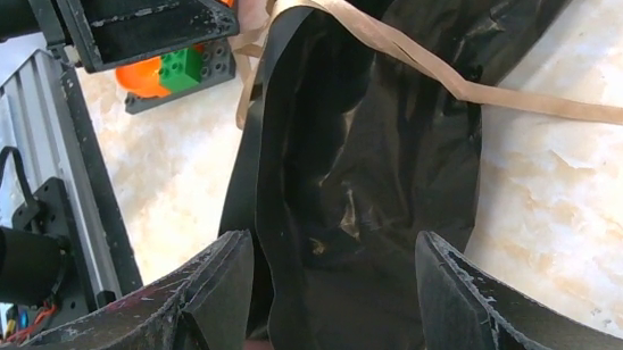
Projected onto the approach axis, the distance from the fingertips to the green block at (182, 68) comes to 26.6 centimetres.
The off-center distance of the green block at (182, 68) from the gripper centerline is 13.6 centimetres to the left.
